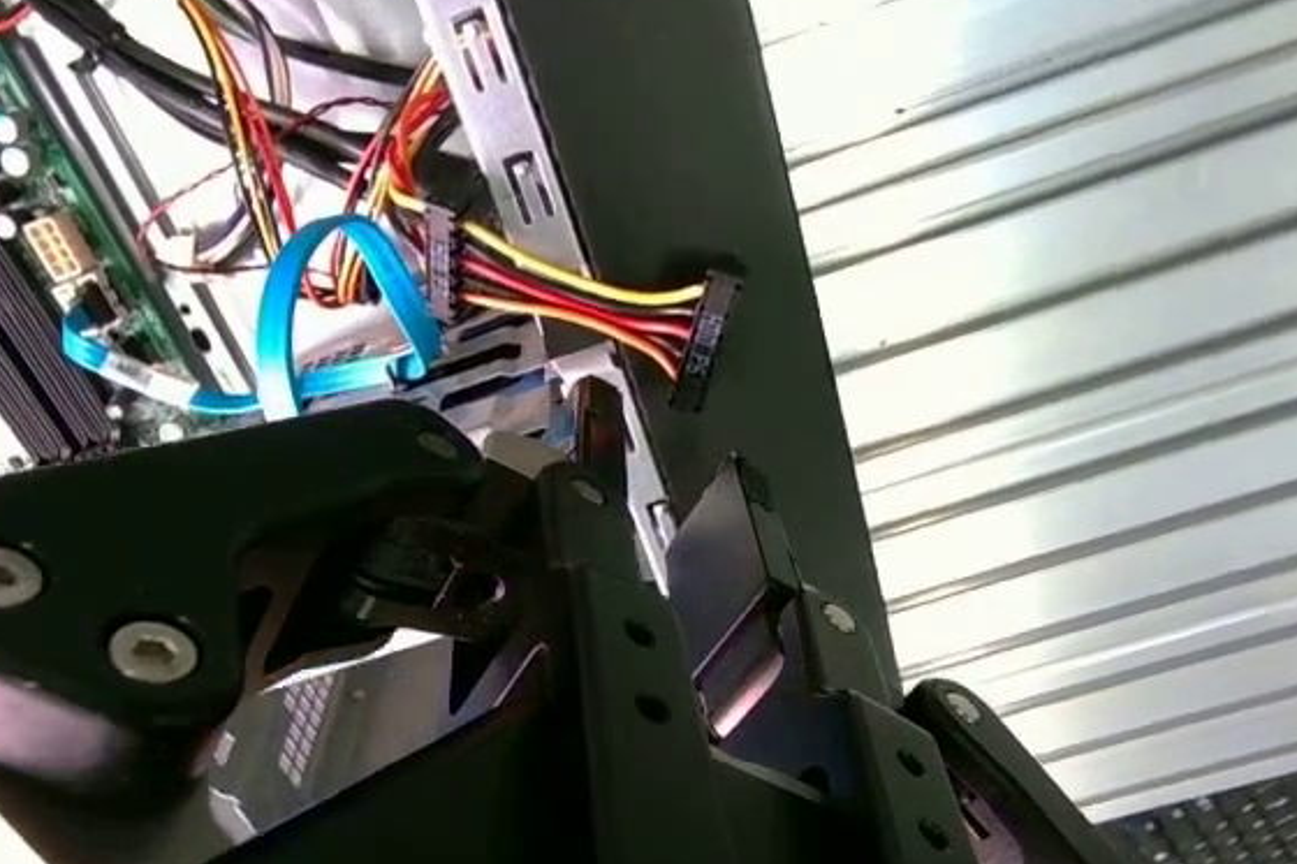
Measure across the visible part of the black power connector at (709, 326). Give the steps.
True size ≈ 2.3 cm
Edges: (682, 409), (727, 273)
Size in pixels = √((727 - 682)² + (409 - 273)²) = 143 px
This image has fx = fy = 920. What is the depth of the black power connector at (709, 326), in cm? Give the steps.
Distance = focal length × true size / size in pixels = 920 × 2.3 / 143 = 14.8 cm
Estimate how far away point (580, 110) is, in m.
0.144
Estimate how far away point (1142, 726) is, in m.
0.447
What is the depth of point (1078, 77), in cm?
30.3
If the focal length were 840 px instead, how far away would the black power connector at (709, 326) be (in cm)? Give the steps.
Distance = focal length × true size / size in pixels = 840 × 2.3 / 143 = 13.5 cm
